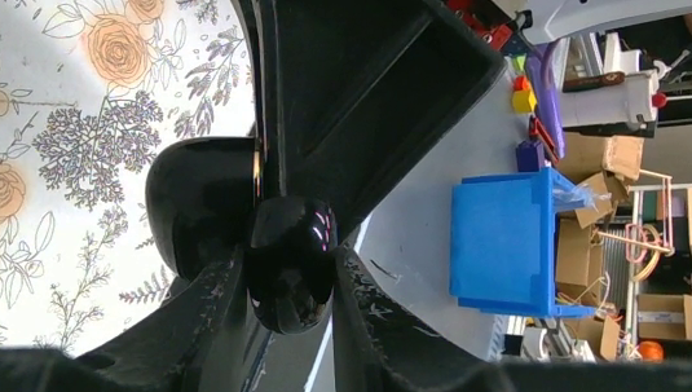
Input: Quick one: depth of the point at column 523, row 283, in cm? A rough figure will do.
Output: 60
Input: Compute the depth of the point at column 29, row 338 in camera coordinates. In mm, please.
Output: 257
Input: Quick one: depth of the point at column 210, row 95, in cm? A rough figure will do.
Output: 36
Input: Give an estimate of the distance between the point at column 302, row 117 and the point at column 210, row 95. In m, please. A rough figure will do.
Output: 0.23
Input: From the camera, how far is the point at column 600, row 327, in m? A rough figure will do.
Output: 3.26
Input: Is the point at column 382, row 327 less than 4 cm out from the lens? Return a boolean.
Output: False
